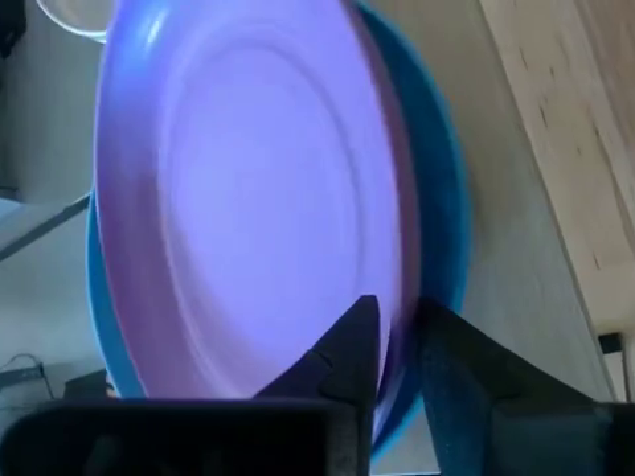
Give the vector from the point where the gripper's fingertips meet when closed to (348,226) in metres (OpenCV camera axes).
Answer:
(-0.012, -0.023, 0.022)

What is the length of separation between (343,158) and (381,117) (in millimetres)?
33

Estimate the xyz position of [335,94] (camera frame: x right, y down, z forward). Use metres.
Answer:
(0.005, -0.041, 0.122)

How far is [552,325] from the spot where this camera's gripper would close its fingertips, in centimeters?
5.4

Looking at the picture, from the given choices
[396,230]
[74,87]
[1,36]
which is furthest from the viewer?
[1,36]

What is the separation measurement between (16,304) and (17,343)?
0.749 feet

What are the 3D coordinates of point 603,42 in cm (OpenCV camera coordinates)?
(17.4, -11.9, 24.2)

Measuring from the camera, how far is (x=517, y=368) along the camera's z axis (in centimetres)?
6.6

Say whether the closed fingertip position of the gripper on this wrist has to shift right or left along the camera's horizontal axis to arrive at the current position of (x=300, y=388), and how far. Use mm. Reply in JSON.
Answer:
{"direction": "left", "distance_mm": 24}

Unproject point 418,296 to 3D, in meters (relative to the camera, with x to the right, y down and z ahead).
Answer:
(0.024, 0.014, 0.097)

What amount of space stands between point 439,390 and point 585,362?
69 mm

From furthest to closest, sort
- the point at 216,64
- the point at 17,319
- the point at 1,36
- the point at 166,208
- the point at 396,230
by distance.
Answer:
the point at 1,36 → the point at 17,319 → the point at 166,208 → the point at 216,64 → the point at 396,230

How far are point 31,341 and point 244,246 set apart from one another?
9.832 feet

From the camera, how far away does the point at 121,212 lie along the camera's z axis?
216mm

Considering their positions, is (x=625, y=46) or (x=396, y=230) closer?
(x=396, y=230)

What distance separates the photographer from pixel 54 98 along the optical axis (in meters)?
2.673

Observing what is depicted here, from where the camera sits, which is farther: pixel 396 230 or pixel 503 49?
pixel 503 49

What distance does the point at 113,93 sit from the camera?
203mm

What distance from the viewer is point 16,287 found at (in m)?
2.769

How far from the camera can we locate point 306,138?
14.2 centimetres

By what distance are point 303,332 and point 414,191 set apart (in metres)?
0.075

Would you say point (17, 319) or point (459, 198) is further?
point (17, 319)

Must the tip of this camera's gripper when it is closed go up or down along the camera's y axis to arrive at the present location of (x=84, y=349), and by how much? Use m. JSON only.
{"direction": "down", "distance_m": 0.547}

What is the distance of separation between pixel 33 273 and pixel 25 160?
0.740 m

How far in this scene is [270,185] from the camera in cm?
16.1

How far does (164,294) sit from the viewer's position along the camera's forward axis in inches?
8.33

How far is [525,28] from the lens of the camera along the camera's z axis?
0.888ft
